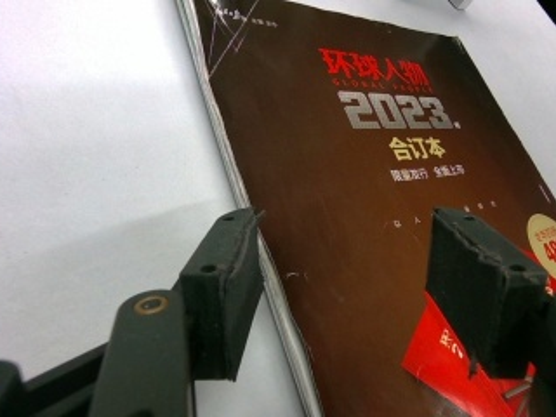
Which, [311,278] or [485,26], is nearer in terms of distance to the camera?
[311,278]

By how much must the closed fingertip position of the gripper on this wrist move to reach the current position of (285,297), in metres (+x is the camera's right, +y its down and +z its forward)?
(-0.018, 0.022, 0.013)

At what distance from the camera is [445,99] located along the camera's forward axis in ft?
0.75

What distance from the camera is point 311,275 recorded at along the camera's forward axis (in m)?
0.14

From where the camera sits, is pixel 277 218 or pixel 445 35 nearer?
pixel 277 218

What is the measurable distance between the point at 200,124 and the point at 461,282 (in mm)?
112

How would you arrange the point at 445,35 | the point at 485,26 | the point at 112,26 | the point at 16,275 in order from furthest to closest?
the point at 485,26
the point at 445,35
the point at 112,26
the point at 16,275

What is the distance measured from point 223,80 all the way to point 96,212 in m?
0.07

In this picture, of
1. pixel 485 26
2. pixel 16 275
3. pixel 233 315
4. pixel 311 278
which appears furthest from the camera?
pixel 485 26

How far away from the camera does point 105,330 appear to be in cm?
10.8

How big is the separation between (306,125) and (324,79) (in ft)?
0.12

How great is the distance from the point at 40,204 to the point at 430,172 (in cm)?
16.5

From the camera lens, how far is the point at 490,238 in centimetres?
8.1

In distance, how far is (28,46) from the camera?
0.14 meters

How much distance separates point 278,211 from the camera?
14.1 centimetres

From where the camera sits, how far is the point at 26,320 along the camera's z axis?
0.10m

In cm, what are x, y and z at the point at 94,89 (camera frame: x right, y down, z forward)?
(-6.5, -4.2, 14.0)

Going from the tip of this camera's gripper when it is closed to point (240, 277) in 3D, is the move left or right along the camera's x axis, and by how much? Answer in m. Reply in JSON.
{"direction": "left", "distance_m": 0.028}

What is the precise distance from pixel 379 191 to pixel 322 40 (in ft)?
0.30

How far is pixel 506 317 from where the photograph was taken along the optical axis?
6.8 centimetres

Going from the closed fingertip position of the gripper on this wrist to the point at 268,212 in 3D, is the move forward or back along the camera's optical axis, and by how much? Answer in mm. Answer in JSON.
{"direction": "forward", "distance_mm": 27}

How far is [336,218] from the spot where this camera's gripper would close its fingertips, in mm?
39

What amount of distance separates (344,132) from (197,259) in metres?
0.12

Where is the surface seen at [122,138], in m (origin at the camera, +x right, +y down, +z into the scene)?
(-0.053, -0.024, 0.136)

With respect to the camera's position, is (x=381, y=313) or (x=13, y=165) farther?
(x=381, y=313)

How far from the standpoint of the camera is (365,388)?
0.404 feet

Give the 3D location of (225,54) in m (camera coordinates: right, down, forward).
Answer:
(-0.022, -0.065, 0.163)
